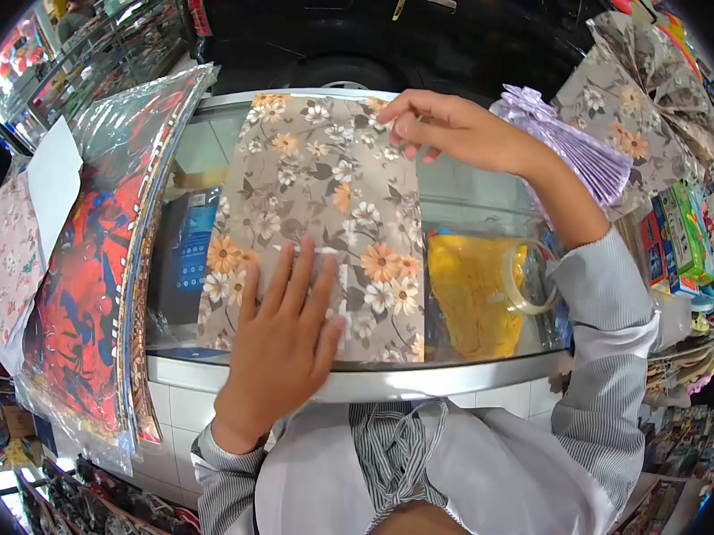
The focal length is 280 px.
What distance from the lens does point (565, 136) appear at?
217mm

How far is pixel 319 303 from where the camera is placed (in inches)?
9.22

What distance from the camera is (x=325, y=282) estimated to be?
24.2 cm

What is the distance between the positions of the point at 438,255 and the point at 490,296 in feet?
0.387

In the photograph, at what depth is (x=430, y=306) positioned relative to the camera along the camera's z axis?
1.424 feet

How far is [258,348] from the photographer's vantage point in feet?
0.646

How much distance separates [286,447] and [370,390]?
102mm

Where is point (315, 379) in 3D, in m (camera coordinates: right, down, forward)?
(-0.033, 0.089, 0.205)

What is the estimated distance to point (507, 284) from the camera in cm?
26.9

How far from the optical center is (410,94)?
0.634 ft

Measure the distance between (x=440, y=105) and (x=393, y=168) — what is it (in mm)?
108

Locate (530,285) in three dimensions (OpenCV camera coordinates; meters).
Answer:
(0.348, 0.033, 0.468)

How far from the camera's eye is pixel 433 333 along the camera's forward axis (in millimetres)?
409

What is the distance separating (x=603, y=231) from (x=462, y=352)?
11.32 inches

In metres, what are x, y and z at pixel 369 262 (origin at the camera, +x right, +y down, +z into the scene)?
(0.011, -0.005, 0.257)

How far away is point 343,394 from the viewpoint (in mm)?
227

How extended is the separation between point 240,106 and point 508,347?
550 mm
